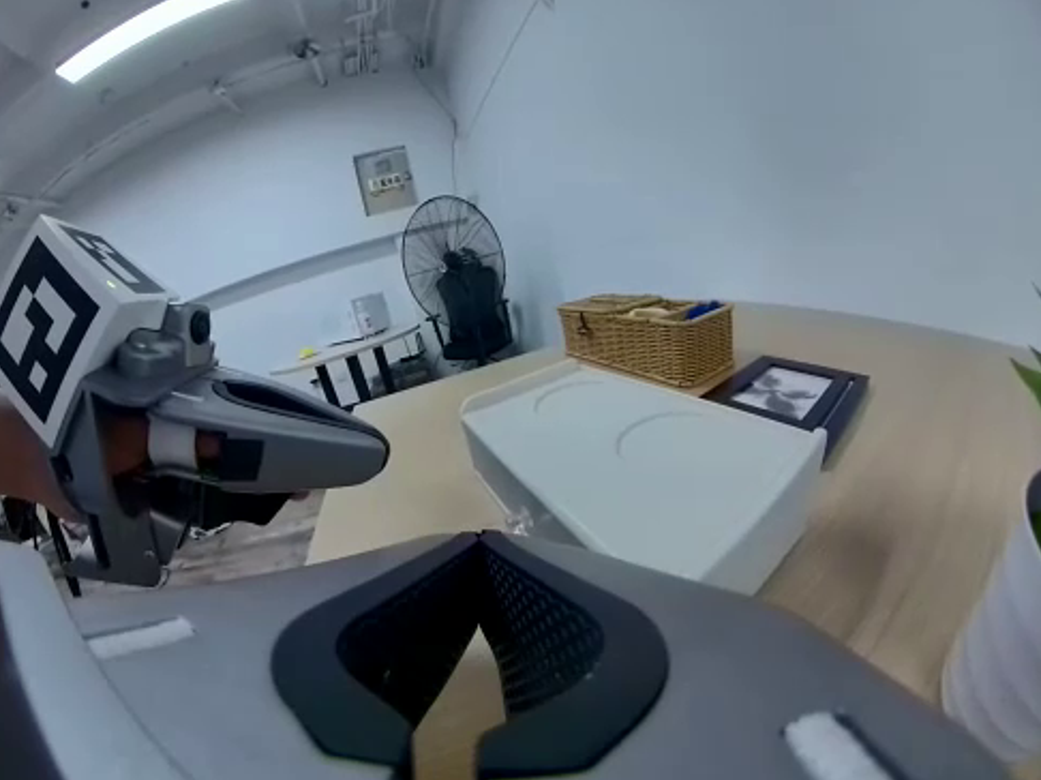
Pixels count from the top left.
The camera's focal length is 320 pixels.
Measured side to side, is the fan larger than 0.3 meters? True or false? true
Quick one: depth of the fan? 1.96 meters
